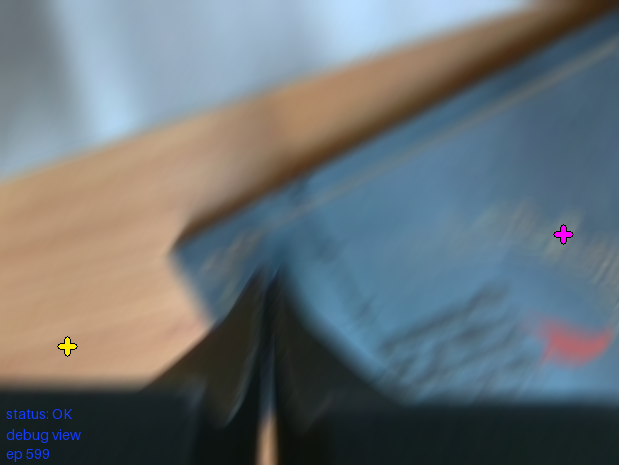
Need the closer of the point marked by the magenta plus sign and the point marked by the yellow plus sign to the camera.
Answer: point marked by the magenta plus sign
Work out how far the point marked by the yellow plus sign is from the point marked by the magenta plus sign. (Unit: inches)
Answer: 6.2
